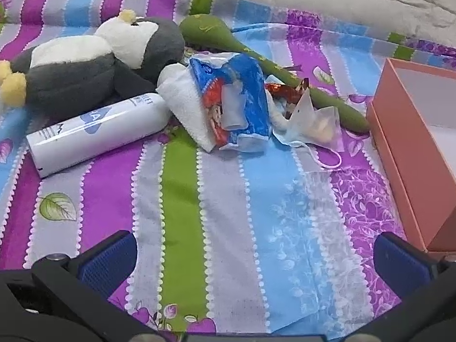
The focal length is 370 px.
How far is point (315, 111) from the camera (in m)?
0.57
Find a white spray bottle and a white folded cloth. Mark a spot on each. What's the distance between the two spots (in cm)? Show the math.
White spray bottle: at (95, 133), depth ≈ 44.6 cm
White folded cloth: at (184, 97), depth ≈ 49.6 cm
Difference across the image ≈ 12.2 cm
Depth difference = 49.6 − 44.6 = 5.0 cm
Straight-line distance = √(difference across the image² + depth difference²) = √(12.2² + 5.0²) = 13.2 cm
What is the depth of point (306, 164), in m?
0.51
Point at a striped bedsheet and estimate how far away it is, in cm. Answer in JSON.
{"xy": [237, 214], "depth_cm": 42.5}
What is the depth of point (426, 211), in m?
0.39
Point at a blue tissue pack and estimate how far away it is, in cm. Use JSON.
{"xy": [235, 100], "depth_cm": 50.6}
